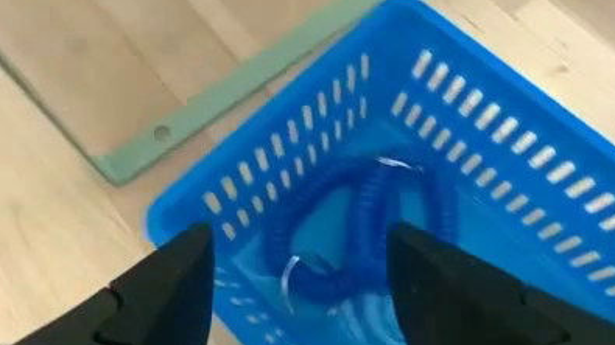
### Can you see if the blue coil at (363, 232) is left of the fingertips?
nope

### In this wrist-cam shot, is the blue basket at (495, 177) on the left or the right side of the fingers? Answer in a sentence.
With the gripper as reference, the blue basket at (495, 177) sits to the right.

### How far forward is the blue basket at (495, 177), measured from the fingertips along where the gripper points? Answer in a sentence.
To be level with the blue basket at (495, 177), the gripper must still advance 73 mm.

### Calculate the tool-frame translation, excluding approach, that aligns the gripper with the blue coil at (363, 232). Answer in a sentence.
In gripper coordinates, pointing the fingers straight at the blue coil at (363, 232) calls for a shift of 28 mm to the right and 37 mm down.

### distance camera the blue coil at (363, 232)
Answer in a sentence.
From the lens, the blue coil at (363, 232) is about 191 mm away.

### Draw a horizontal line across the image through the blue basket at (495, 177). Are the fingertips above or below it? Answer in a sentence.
In the image, the fingertips are below the blue basket at (495, 177).

